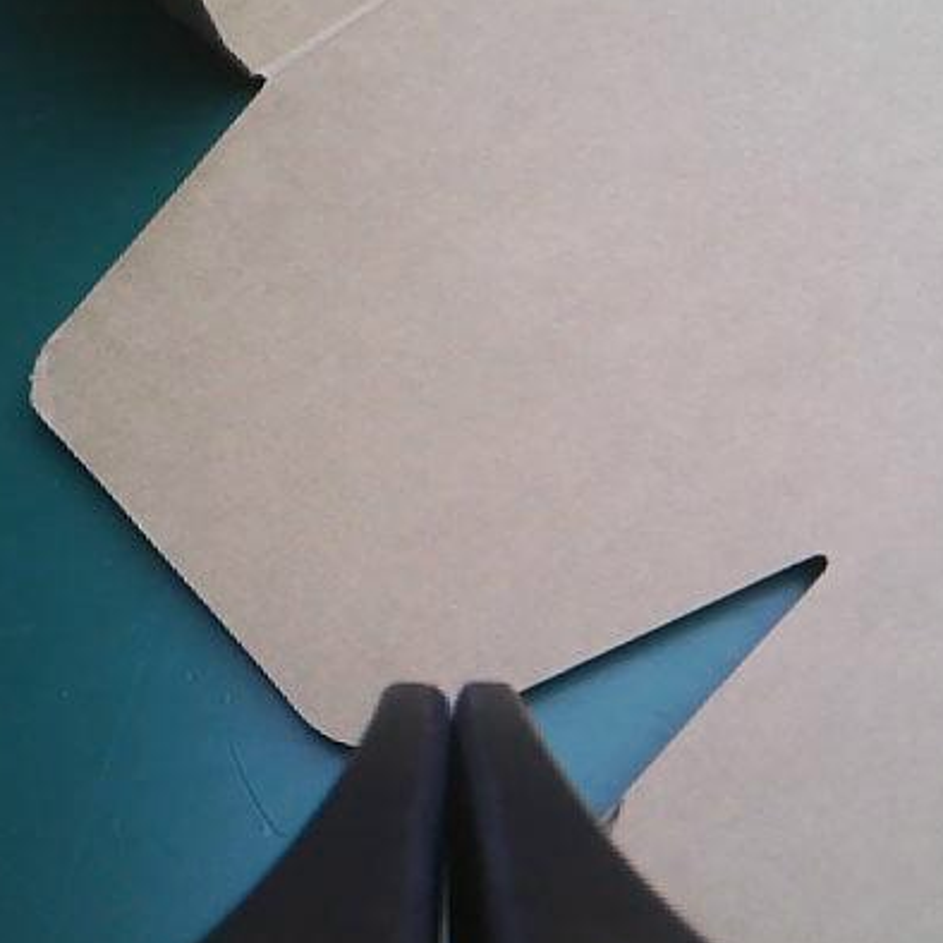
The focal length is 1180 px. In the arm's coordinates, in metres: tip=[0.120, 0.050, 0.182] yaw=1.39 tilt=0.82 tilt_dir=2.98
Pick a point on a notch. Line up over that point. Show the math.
Notch: pixel (724, 621)
Going straight down, the gripper lands at: (448, 889)
Offset right in the image ~ 0.054 m
Offset up in the image ~ 0.053 m
Image right, in the arm's axes = (cos(yaw), sin(yaw)) = (cos(1.39), sin(1.39)) = (0.180, 0.984)
Image up, in the arm's axes = (-sin(yaw), cos(yaw)) = (-0.984, 0.180)
Move = offset right * image right + offset up * image up = 0.054 * (0.180, 0.984) + 0.053 * (-0.984, 0.180) = (-0.042, 0.063) m
Target = tip + move = (0.120, 0.050) + (-0.042, 0.063) = (0.078, 0.113) m
Distance to move = sqrt((-0.042)**2 + 0.063**2) = 0.076 m
Already lined up (within 0.02 m)? 0.076 >= 0.02, so no
